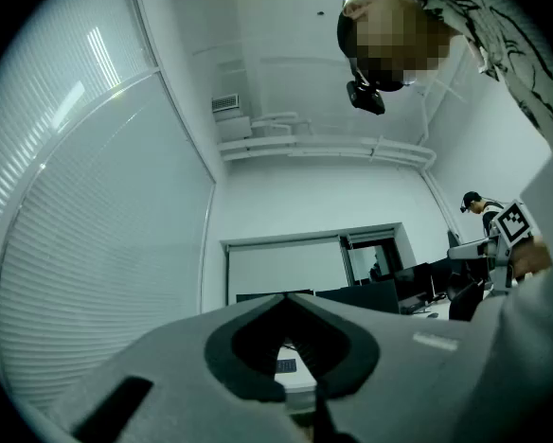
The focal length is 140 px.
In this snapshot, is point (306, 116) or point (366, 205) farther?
point (306, 116)

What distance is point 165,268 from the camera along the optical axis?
2.328 ft

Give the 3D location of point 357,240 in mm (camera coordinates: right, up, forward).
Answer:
(962, -227, 1549)

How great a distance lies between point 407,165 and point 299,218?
2419 mm

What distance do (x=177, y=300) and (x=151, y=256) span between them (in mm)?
350

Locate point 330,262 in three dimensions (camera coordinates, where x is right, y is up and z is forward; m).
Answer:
(0.582, -0.440, 1.431)

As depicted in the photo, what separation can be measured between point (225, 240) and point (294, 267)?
0.779 metres

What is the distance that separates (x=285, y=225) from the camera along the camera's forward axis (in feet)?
4.895

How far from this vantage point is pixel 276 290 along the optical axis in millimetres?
1331

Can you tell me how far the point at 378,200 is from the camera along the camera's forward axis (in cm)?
160.0

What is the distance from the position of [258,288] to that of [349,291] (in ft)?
2.929

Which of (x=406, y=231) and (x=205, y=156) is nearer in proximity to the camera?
(x=205, y=156)

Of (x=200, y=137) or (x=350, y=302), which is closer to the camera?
(x=350, y=302)

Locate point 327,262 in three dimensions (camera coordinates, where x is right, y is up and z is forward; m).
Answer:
(0.539, -0.439, 1.433)

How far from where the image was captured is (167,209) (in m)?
0.783

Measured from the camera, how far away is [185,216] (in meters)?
0.965

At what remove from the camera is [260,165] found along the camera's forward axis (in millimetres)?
1987

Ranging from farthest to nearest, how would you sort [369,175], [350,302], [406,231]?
1. [369,175]
2. [406,231]
3. [350,302]

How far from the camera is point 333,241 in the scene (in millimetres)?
1538

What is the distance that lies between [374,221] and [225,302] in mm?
1905

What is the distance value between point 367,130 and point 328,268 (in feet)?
7.531

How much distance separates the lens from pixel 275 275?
1.399m

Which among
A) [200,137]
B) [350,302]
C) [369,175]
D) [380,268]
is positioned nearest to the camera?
[350,302]
